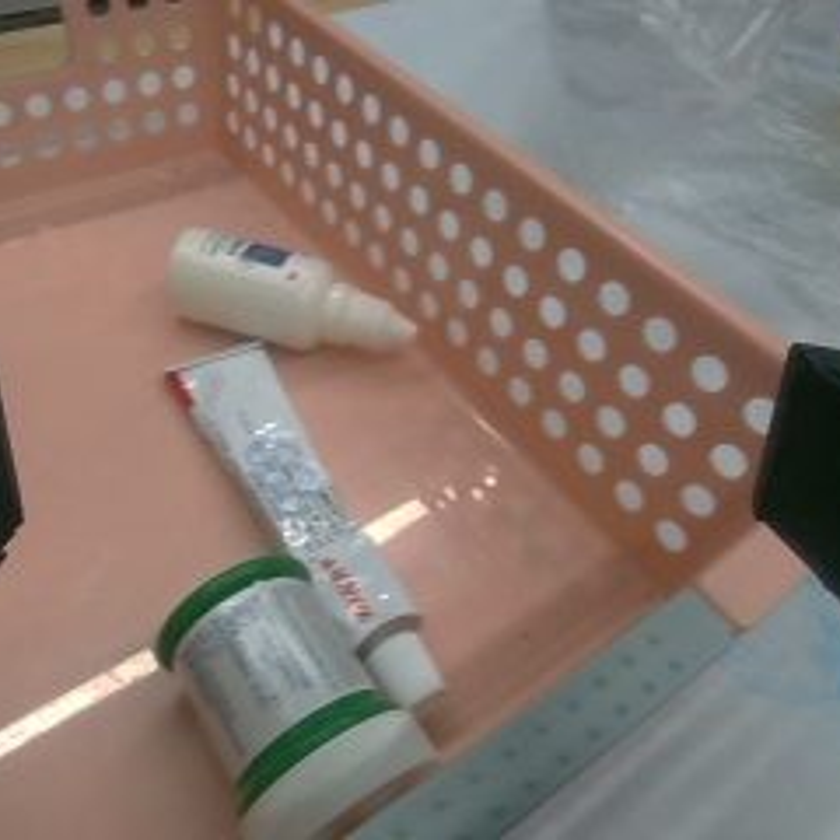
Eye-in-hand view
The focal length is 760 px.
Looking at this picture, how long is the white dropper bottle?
8.1 centimetres
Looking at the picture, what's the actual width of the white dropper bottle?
2.8 centimetres
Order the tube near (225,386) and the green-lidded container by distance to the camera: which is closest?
the green-lidded container
